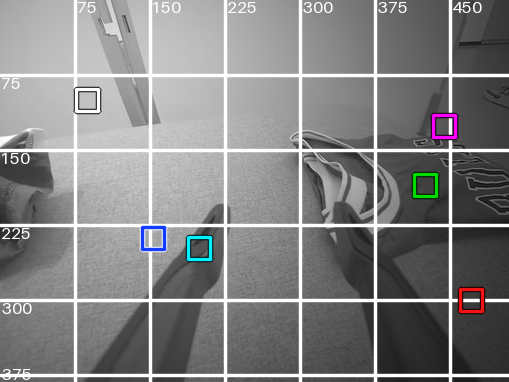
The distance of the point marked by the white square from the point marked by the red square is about 80.7 cm.
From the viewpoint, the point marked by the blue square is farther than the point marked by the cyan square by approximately 13.9 cm.
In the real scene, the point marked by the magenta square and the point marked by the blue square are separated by 157.0 cm, point to point.
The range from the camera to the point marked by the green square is 22.3 cm.
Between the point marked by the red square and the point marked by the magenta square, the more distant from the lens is the point marked by the magenta square.
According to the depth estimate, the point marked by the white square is 66.0 cm from the camera.
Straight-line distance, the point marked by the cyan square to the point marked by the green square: 22.1 cm.
